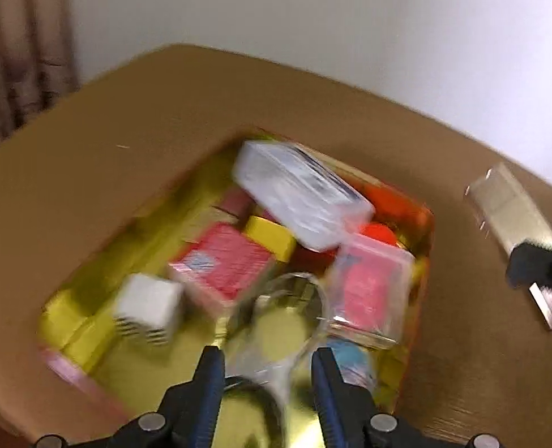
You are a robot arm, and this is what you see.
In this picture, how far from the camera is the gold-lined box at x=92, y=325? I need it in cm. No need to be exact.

Its depth is about 21 centimeters.

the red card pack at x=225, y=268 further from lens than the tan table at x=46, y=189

No

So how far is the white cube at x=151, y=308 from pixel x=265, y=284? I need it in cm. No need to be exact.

It comes to 8 centimeters.

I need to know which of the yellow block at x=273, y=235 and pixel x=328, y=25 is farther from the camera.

I'd go with pixel x=328, y=25.

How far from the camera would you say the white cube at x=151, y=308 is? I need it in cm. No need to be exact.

It's 19 centimeters away.

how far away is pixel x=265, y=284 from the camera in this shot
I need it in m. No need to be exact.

Somewhere near 0.22 meters.

